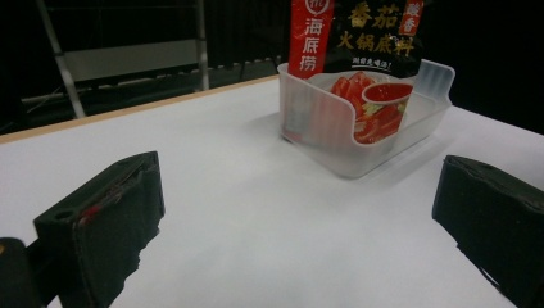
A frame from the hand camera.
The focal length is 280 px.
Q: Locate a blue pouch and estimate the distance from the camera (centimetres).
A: Not in frame
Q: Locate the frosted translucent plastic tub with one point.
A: 321,128
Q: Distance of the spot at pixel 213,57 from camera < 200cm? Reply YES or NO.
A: NO
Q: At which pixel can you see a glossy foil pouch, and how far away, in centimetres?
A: 359,37, 29.4cm
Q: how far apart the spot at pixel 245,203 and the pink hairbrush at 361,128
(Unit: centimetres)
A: Not in frame
